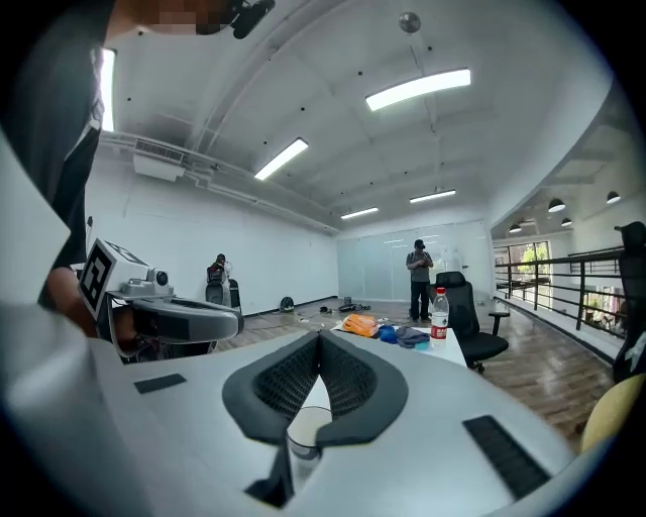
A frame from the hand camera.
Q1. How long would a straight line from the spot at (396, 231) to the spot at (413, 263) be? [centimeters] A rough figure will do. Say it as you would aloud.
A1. two hundred fifty-six centimetres

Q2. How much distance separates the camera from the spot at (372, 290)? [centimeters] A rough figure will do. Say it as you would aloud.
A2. five hundred twelve centimetres

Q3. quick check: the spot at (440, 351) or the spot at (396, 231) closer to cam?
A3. the spot at (440, 351)

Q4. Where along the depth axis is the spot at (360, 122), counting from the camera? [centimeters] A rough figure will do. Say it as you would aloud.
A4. two hundred twenty-nine centimetres

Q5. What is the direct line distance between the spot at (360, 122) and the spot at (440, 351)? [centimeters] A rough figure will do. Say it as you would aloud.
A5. three hundred forty-two centimetres

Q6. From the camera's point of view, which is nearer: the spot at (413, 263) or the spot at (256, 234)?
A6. the spot at (413, 263)

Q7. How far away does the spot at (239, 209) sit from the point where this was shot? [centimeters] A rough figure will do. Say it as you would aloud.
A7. three hundred fifty-two centimetres

